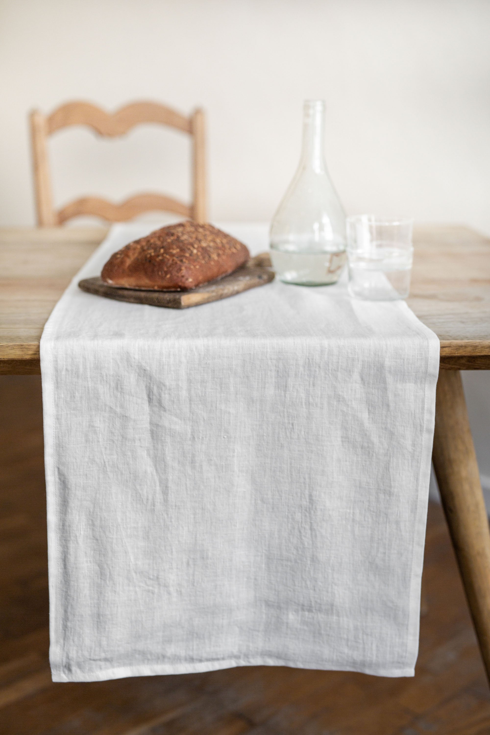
- Can the hand, opened 0.04 m, get around the bottle neck near (313, 136)? Return a boolean.
- True
- The bottle neck near (313, 136) length? No need to be exact. Use a full sentence.
- A ruler laid along the bottle neck near (313, 136) would read about 0.1 m.
- I'm trying to tell which is farther from the camera, the chair backrest near (112, 130) or the dark wooden cutting board near (193, 297). Use a full sentence.
- Of the chair backrest near (112, 130) and the dark wooden cutting board near (193, 297), the more remote from the camera is the chair backrest.
- What's the camera's distance to the seeded bread crust near (176, 258)? No need to be exact. Use a full sentence.
- In camera coordinates, the seeded bread crust near (176, 258) has a depth of 1.3 m.
